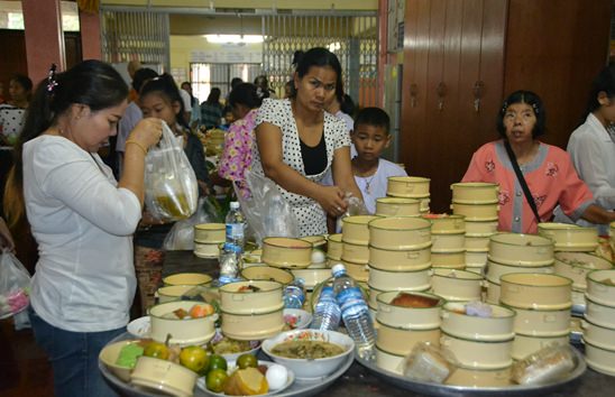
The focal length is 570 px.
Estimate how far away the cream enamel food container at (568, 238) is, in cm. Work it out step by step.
Endpoints: (538, 233), (598, 238)
Actual span ≈ 18.5 cm
Span in pixels = √((598 − 538)² + (238 − 233)²) = 60 px
Distance = focal length × actual span / span in pixels = 570 × 18.5 / 60 = 175.8 cm
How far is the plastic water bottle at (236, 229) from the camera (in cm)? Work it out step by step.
Endpoints: (235, 200), (235, 244)
Actual span ≈ 15.7 cm
Span in pixels = 244 − 200 = 44 px
Distance = focal length × actual span / span in pixels = 570 × 15.7 / 44 = 203.4 cm
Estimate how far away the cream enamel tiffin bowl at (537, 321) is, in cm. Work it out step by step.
Endpoints: (514, 321), (570, 321)
Actual span ≈ 12.7 cm
Span in pixels = 570 − 514 = 56 px
Distance = focal length × actual span / span in pixels = 570 × 12.7 / 56 = 129.3 cm
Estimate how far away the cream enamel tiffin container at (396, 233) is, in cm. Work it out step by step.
Endpoints: (369, 233), (431, 233)
Actual span ≈ 15.6 cm
Span in pixels = 431 − 369 = 62 px
Distance = focal length × actual span / span in pixels = 570 × 15.6 / 62 = 143.4 cm
